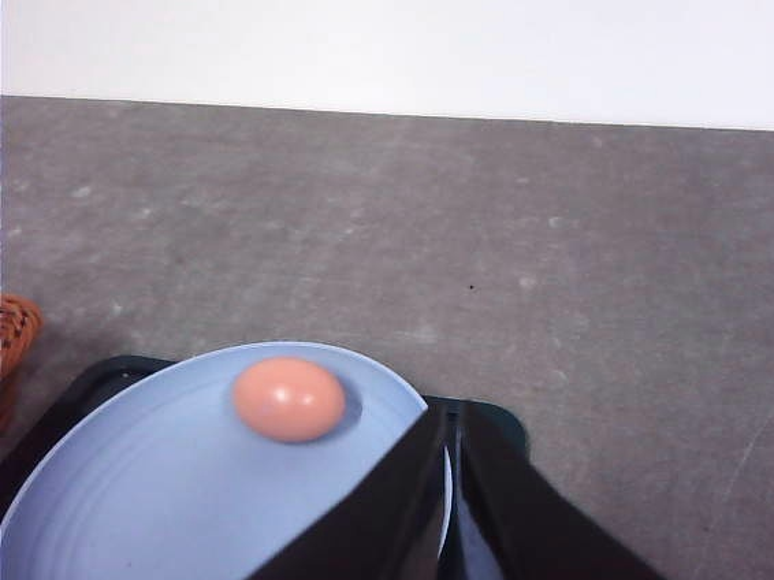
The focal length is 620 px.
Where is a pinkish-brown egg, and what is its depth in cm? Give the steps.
Pixel: (289, 401)
Edges: (231, 399), (346, 399)
Apparent size = 346 − 231 = 115 px
Real size ≈ 5.8 cm
Distance = focal length × real size / apparent size = 620 × 5.8 / 115 = 31.3 cm
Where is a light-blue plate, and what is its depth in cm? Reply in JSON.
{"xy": [152, 494], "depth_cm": 30.7}
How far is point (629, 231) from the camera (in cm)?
50.4
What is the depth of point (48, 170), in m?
0.61
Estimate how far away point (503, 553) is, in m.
0.07
